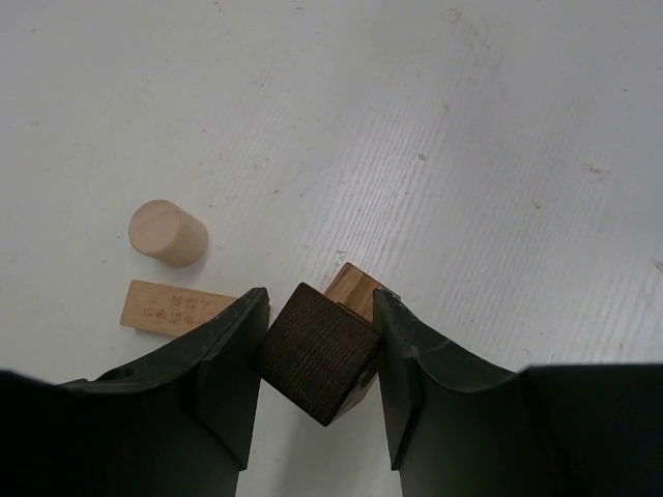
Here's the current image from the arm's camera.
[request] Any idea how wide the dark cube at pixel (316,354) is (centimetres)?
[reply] 3.0 centimetres
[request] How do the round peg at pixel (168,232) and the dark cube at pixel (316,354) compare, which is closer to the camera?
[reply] the dark cube
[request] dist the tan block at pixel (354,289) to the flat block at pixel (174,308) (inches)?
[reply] 3.8 inches
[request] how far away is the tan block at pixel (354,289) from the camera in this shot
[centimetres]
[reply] 17.7 centimetres
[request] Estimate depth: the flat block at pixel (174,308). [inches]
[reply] 8.1 inches
